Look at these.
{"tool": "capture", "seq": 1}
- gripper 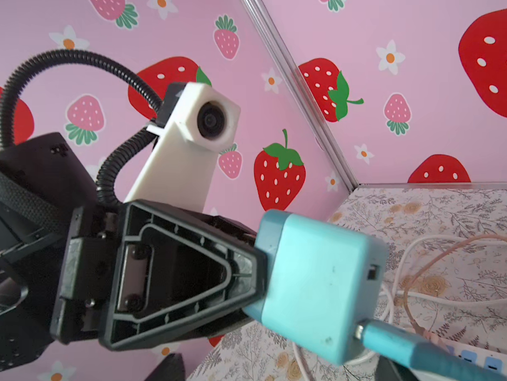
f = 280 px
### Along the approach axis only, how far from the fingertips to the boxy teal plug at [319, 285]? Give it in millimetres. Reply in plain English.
11 mm from the fingertips.

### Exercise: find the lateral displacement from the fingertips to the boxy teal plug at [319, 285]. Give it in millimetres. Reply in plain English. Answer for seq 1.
Roughly 14 mm to the right.

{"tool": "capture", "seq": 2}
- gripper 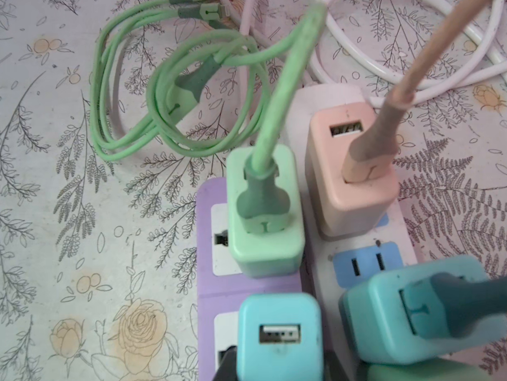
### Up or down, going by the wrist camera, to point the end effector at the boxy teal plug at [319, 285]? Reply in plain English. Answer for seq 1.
Looks like up.

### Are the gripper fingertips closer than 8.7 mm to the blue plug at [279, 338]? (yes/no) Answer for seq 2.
No.

